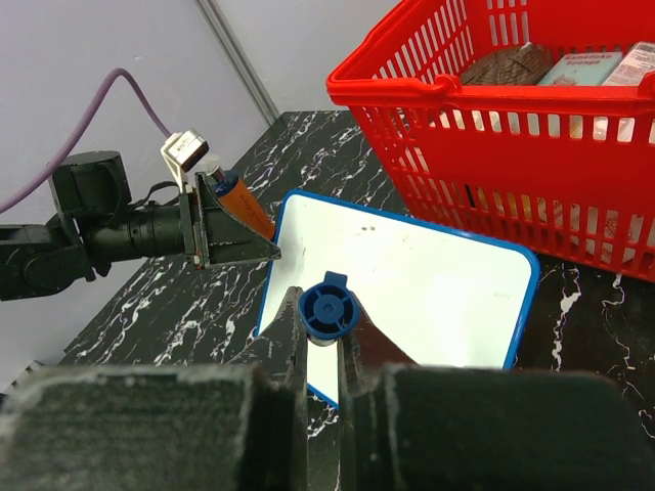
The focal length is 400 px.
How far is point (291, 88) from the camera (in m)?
0.913
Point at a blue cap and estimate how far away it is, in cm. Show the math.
Pixel: (329, 306)
Opposite edges: (318, 284), (340, 335)
Size in the image = √((340 − 318)² + (335 − 284)²) = 56 px
Actual size ≈ 1.4 cm
Depth = focal length × actual size / size in the image = 400 × 1.4 / 56 = 10.0 cm
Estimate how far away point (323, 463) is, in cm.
40.9
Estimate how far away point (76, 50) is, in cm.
67.7
